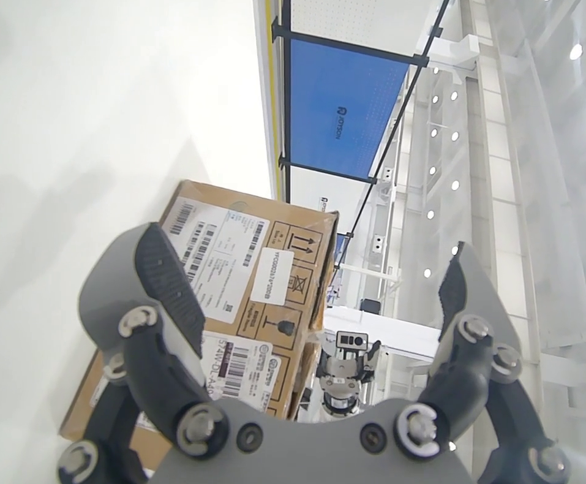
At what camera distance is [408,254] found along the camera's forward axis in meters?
7.768

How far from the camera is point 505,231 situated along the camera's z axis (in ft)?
21.392

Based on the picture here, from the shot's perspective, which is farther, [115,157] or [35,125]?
[115,157]

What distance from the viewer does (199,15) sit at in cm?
25.4

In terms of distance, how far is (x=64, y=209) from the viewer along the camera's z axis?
180 millimetres

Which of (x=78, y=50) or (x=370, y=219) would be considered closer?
(x=78, y=50)

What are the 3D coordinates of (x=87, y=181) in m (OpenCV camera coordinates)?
(-0.132, -0.039, 0.191)

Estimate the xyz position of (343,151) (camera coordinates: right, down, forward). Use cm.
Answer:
(53.2, -94.3, 299.4)

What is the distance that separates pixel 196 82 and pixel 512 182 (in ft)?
28.043

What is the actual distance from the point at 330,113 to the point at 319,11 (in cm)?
83.1

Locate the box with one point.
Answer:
(239, 301)

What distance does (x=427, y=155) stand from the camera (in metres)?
7.835

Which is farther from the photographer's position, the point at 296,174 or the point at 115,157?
the point at 296,174

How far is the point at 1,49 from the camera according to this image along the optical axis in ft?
0.405

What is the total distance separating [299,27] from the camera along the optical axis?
2.046 metres

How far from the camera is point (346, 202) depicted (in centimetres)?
372.5

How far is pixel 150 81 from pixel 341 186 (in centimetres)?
338.2

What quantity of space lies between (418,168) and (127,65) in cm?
860.8
